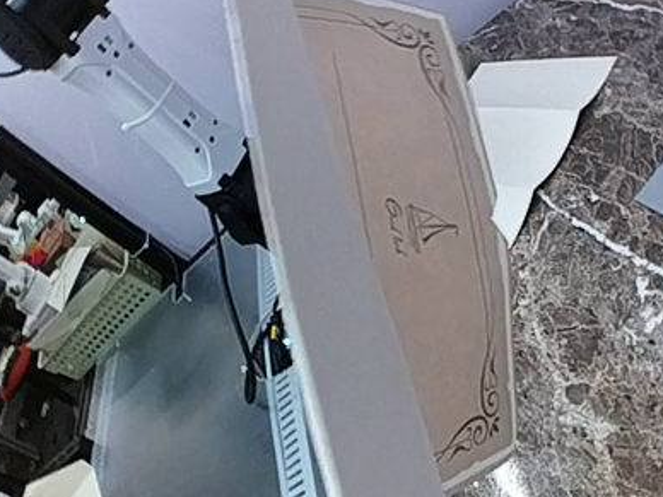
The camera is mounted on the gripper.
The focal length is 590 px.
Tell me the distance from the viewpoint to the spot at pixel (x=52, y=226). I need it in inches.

Approx. 52.3 in.

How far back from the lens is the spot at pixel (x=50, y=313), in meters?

Approx. 0.890 m.

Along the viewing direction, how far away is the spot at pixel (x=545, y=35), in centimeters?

Approx. 58.5 cm.

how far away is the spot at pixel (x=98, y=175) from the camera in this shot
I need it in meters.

Approx. 0.790 m.

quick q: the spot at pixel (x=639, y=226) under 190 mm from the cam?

No.

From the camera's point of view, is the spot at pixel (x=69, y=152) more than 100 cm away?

No.

